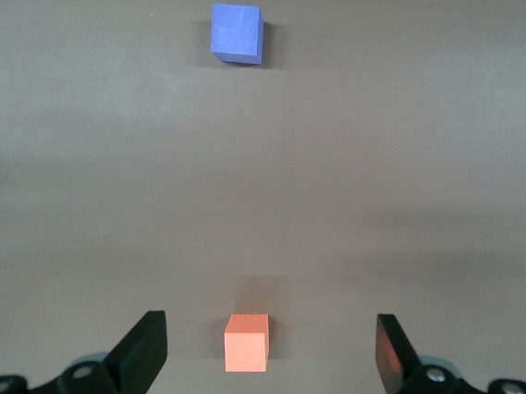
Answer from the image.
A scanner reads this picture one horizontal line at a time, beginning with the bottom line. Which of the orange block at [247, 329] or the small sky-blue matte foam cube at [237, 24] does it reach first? the orange block
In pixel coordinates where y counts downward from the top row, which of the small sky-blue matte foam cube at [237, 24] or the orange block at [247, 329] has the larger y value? the orange block
